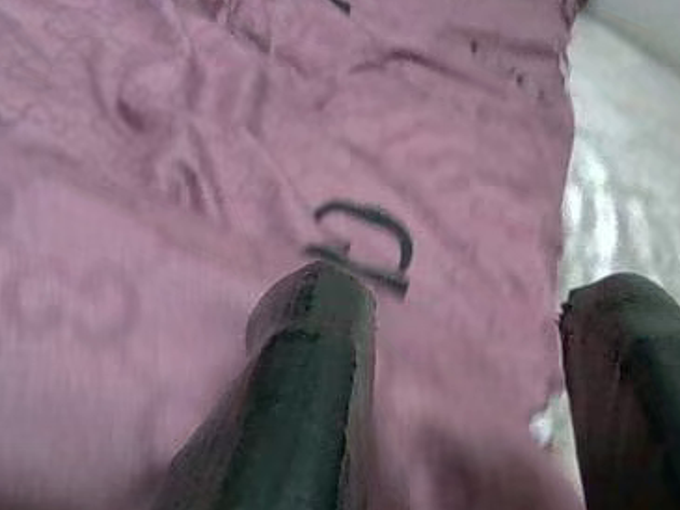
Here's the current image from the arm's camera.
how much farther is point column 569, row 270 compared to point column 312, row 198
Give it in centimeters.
12.8
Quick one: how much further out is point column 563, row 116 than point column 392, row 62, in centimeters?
12.9
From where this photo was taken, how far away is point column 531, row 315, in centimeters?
30.5
